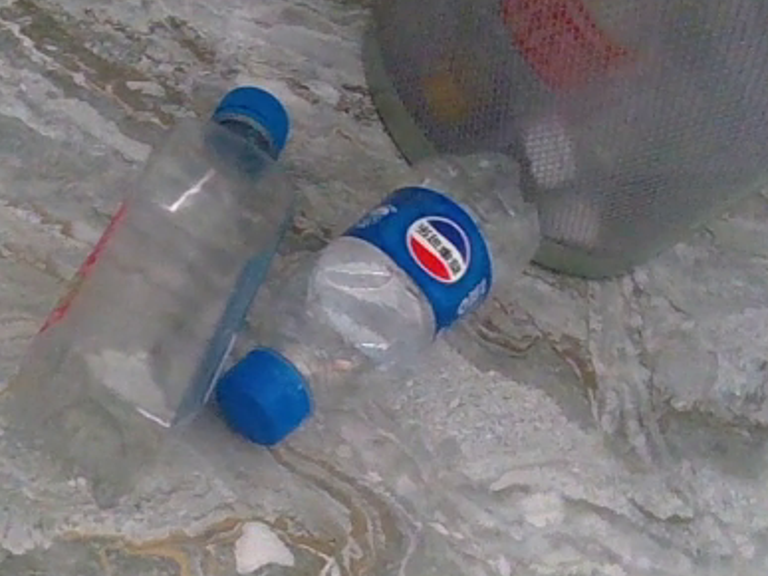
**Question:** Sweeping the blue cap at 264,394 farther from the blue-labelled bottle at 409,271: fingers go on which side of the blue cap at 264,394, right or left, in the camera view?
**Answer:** Right.

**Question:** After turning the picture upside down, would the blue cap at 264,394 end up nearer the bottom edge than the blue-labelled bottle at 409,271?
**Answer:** No.

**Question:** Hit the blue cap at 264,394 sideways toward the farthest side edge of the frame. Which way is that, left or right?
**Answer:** Right.

